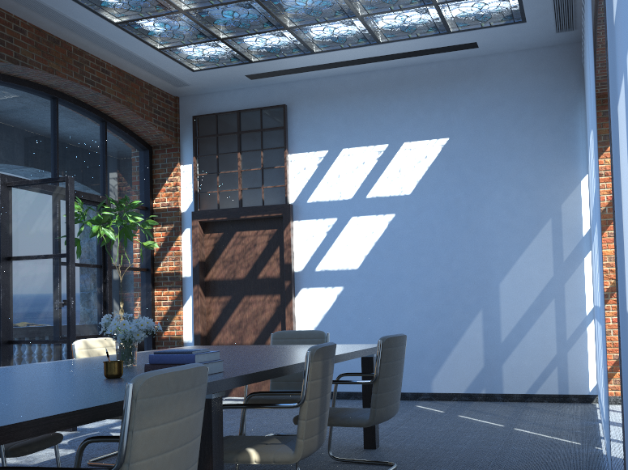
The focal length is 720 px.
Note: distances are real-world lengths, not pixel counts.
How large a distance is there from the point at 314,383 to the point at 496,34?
551 cm

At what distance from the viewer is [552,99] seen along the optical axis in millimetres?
8096

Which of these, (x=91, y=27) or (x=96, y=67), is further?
(x=96, y=67)

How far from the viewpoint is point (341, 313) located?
28.7 ft

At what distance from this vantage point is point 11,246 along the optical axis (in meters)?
7.29

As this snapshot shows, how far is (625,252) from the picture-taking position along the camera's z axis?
1971mm

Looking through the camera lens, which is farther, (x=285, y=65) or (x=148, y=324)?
(x=285, y=65)

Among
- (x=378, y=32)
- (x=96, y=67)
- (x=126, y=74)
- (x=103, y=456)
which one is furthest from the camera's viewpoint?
(x=126, y=74)

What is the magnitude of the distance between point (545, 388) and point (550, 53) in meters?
3.77

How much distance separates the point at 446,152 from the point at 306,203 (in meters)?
1.84

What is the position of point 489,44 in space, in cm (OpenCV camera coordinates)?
(195, -212, 805)

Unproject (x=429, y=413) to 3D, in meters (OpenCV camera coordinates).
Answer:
(1.19, 1.84, 7.25)

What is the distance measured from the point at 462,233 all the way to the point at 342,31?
263 centimetres

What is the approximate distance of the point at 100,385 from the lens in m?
2.96

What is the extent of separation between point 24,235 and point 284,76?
3650 millimetres

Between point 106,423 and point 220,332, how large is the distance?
2.36m

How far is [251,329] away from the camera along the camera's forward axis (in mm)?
9213

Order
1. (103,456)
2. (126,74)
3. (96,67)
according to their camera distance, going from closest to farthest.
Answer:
(103,456)
(96,67)
(126,74)

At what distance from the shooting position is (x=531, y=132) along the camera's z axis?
26.7ft

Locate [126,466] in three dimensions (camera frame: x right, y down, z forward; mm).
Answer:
(-556, 688, 2113)

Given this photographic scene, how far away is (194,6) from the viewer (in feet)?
23.0

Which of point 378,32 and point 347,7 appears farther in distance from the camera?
point 378,32

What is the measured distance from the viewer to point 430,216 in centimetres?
846
